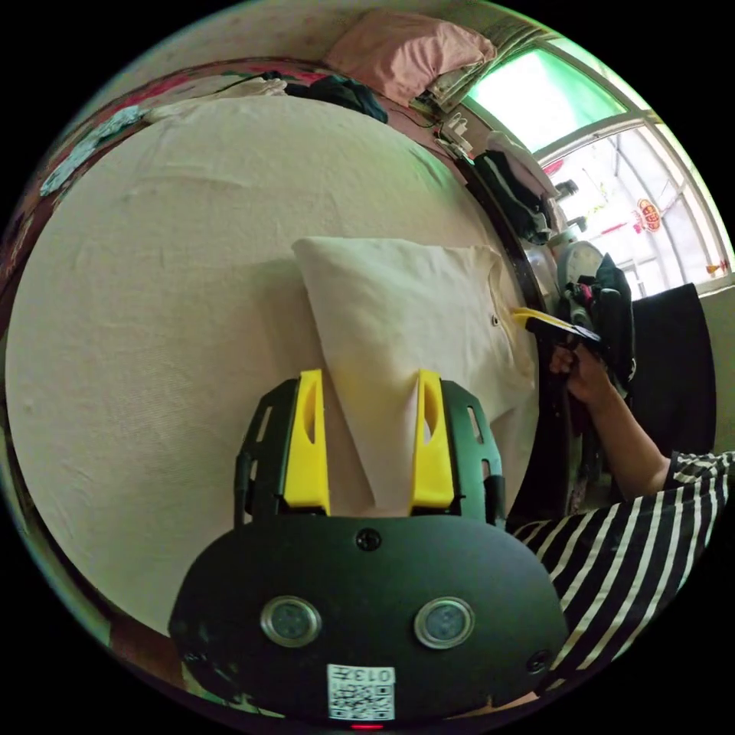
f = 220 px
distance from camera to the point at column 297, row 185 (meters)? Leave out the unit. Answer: 0.185
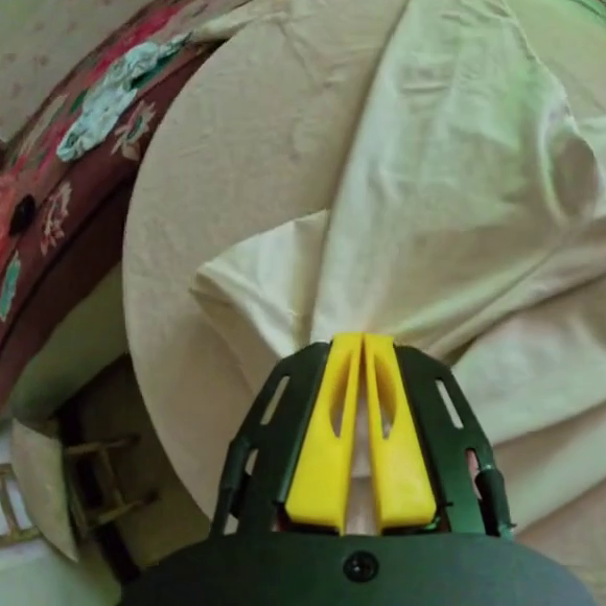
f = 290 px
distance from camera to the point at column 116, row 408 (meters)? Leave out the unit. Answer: 1.184
